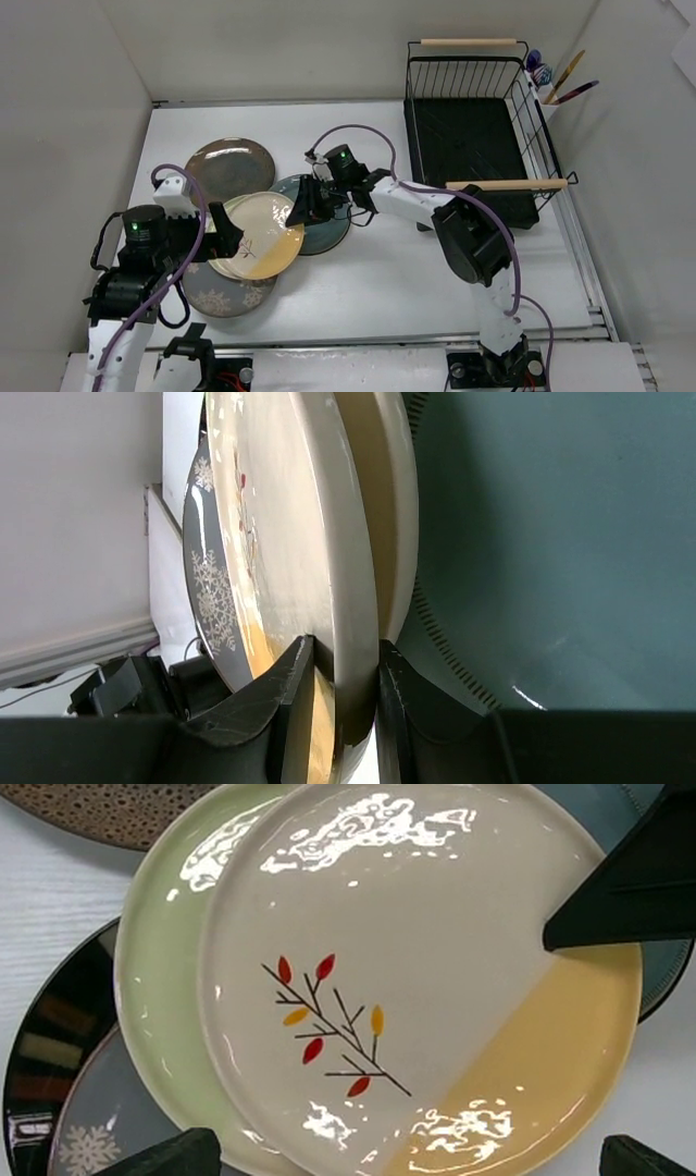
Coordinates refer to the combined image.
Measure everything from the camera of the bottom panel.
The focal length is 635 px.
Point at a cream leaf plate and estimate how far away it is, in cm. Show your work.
Position in the image: (405, 982)
Edges: (213, 1058), (541, 927)
Span in pixels = √((541 − 213)² + (1058 − 927)²) = 353 px
Actual span ≈ 17.0 cm
Distance = focal length × actual span / span in pixels = 635 × 17.0 / 353 = 30.6 cm
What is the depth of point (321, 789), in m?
0.296
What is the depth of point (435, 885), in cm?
30.6
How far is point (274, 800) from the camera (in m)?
0.310
